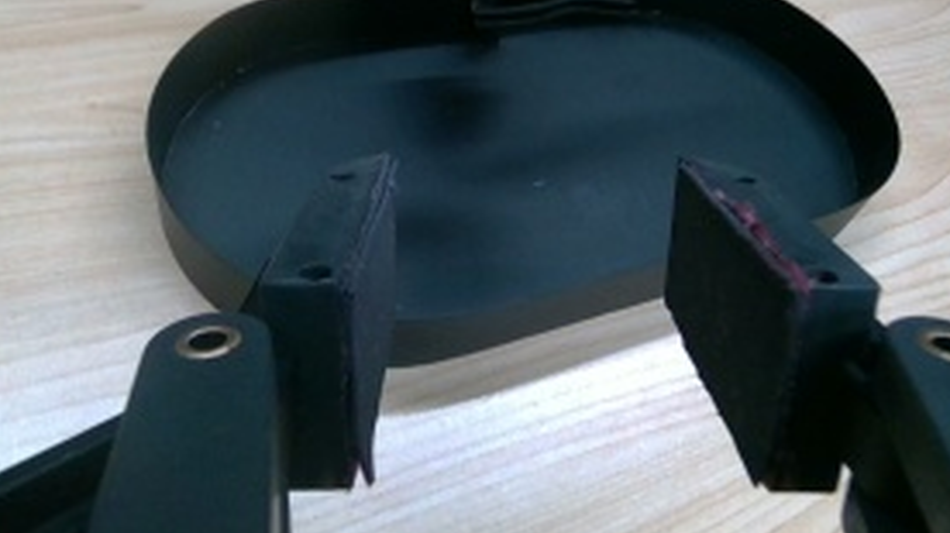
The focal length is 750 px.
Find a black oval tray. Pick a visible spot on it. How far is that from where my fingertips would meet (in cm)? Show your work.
Where the fingertips would meet: at (528, 225), depth ≈ 11.4 cm
Black oval tray: at (538, 125), depth ≈ 30.6 cm
Forward = object depth - fingertip depth = 30.6 - 11.4 = 19.2 cm
Right of the fingertips ≈ 2.0 cm
Down from the fingertips ≈ -2.8 cm
Total distance = √(forward² + right² + down²) = √(19.2² + 2.0² + (-2.8)²) = 19.5 cm
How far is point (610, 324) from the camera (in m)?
0.252
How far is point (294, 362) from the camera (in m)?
0.074
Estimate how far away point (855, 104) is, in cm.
33.5
